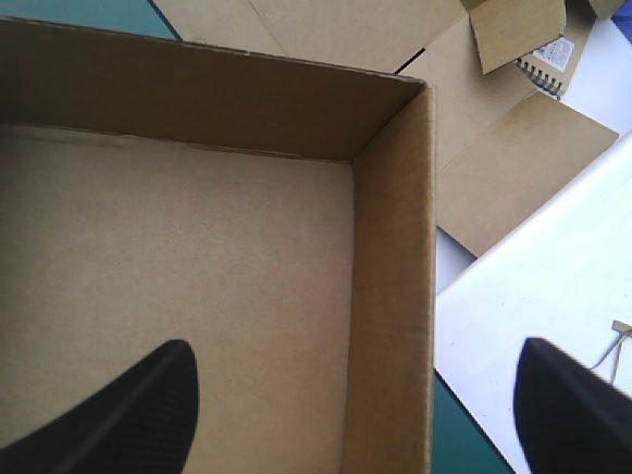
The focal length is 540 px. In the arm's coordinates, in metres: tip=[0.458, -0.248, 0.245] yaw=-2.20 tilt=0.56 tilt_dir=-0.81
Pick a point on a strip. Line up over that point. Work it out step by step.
Strip: at (620, 326)
Going straight down, the gripper lands at: (311, 352)
Gap right in the picture ≈ 0.199 m
Gap up in the picture ≈ 0.020 m
Picture right, in the arm's axes = (cos(yaw), sin(yaw)) = (cos(-2.20), sin(-2.20)) = (-0.589, -0.808)
Picture up, in the arm's axes = (-sin(yaw), cos(yaw)) = (0.808, -0.589)
Move = gap right * picture right + gap up * picture up = 0.199 * (-0.589, -0.808) + 0.020 * (0.808, -0.589) = (-0.101, -0.173) m
New position = tip + move = (0.458, -0.248) + (-0.101, -0.173) = (0.357, -0.421) m
Length of the move = sqrt((-0.101)^2 + (-0.173)^2) = 0.200 m
Lined up before the move (within 0.02 m)? 0.200 >= 0.02, so no
